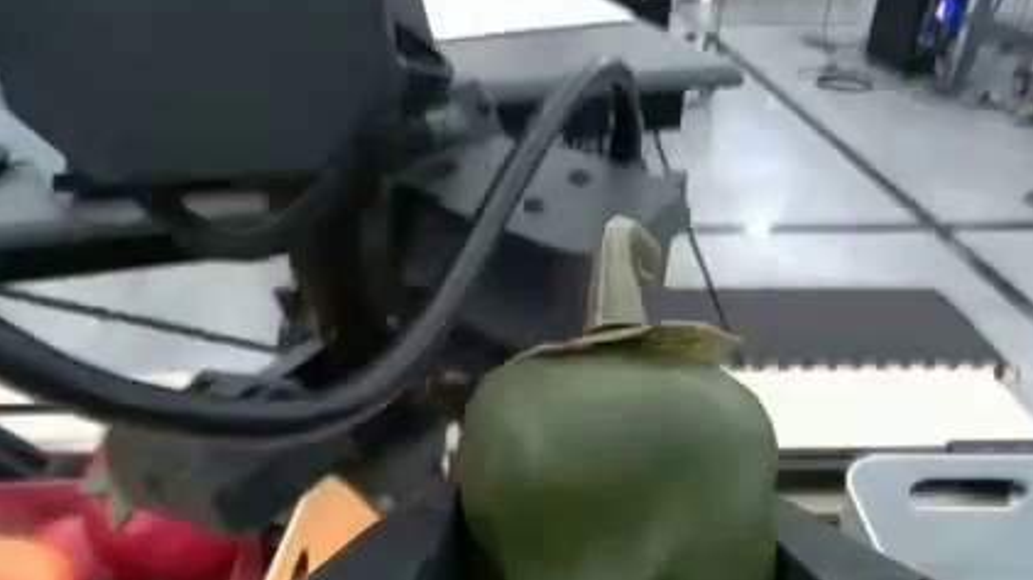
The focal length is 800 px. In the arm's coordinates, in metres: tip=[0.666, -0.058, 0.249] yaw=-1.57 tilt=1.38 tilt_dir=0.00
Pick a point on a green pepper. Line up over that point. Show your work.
Green pepper: pixel (615, 456)
Going straight down, the gripper lands at: (592, 516)
Gap right in the picture: about 0.000 m
Gap up in the picture: about -0.015 m (as if seen from straight overhead; perspective puts the point's pixel above the landing spot)
Picture right, in the arm's axes = (cos(yaw), sin(yaw)) = (cos(-1.57), sin(-1.57)) = (0.001, -1.000)
Picture up, in the arm's axes = (-sin(yaw), cos(yaw)) = (1.000, 0.001)
Move = gap right * picture right + gap up * picture up = 0.000 * (0.001, -1.000) + (-0.015) * (1.000, 0.001) = (-0.015, 0.000) m
Goal = tip + move = (0.666, -0.058) + (-0.015, 0.000) = (0.651, -0.058) m
Length of the move = sqrt((-0.015)^2 + 0.000^2) = 0.015 m
Already lined up (within 0.02 m)? 0.015 < 0.02, so yes
